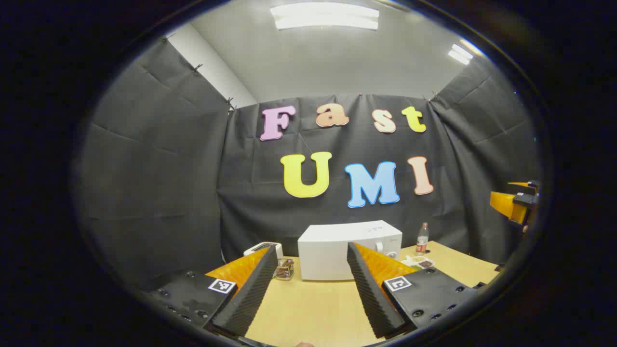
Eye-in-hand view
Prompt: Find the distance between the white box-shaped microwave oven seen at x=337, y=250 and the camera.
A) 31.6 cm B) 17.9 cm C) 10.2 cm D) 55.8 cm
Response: D)

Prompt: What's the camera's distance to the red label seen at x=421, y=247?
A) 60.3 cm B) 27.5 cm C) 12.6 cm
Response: A)

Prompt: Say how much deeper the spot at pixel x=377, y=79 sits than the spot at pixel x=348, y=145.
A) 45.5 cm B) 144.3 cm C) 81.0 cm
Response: C)

